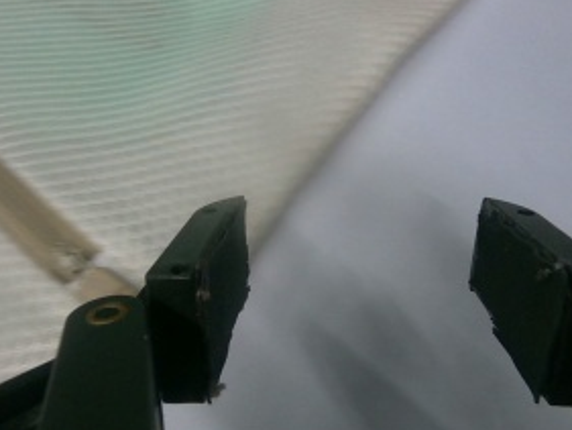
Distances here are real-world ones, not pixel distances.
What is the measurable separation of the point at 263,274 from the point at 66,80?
117 mm

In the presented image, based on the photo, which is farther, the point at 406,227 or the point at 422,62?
the point at 422,62

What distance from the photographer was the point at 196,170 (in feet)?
0.52

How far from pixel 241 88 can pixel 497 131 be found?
0.10 meters

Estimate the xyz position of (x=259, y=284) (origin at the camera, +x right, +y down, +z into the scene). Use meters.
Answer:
(-0.008, 0.021, 0.139)

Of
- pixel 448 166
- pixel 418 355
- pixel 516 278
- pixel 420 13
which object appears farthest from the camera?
pixel 420 13

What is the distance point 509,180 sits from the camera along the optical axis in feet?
0.47

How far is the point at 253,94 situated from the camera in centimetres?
16.9

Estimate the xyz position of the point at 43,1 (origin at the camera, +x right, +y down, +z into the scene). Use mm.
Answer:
(-109, -97, 206)

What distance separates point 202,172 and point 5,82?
9.7cm

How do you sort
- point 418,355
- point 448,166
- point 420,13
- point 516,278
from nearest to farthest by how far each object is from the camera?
point 516,278 < point 418,355 < point 448,166 < point 420,13

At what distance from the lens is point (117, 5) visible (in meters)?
0.20

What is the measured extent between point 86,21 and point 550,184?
0.650 feet

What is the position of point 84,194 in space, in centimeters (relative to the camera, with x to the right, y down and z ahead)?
(-6.9, -0.7, 15.7)

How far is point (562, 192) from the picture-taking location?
0.14 m

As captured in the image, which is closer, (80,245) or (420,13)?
(80,245)

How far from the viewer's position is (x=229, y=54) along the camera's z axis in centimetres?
17.9

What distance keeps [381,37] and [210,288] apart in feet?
0.45

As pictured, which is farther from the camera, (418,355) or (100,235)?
(100,235)

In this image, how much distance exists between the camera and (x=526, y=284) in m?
0.08

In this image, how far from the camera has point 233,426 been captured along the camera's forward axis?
12.2cm

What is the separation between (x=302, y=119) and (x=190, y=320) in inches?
4.14

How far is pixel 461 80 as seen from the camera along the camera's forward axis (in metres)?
0.17
